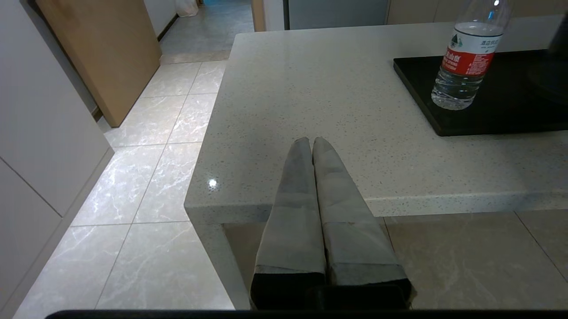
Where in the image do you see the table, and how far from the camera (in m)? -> 337,124, 0.479 m
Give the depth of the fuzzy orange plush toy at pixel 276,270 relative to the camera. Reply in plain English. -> I can't find the fuzzy orange plush toy in this picture.
